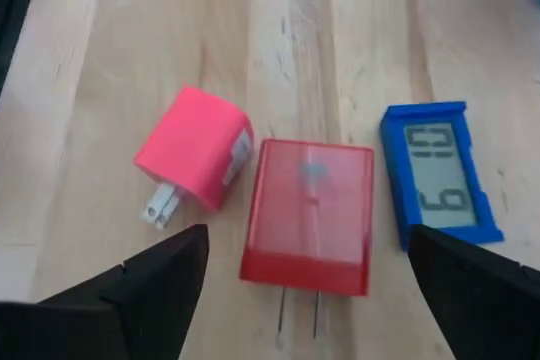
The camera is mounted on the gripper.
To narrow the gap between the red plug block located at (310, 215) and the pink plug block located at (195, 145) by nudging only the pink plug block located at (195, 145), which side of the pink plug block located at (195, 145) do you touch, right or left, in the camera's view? Left.
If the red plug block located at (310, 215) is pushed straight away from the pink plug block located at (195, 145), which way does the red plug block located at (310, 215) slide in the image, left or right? Right.
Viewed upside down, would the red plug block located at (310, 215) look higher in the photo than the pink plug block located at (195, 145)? Yes.
